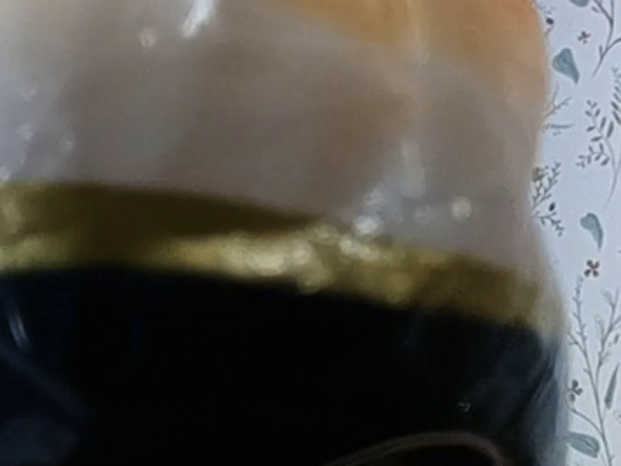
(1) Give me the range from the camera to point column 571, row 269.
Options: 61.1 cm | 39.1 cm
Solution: 39.1 cm
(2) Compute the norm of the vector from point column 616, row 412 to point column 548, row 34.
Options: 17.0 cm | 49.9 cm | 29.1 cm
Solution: 29.1 cm
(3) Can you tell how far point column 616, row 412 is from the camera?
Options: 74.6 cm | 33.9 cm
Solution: 33.9 cm
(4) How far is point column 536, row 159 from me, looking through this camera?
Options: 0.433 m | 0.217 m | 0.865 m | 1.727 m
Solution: 0.433 m
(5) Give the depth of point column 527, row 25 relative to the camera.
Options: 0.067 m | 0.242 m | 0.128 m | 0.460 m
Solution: 0.460 m
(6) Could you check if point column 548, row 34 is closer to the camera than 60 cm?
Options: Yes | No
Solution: Yes
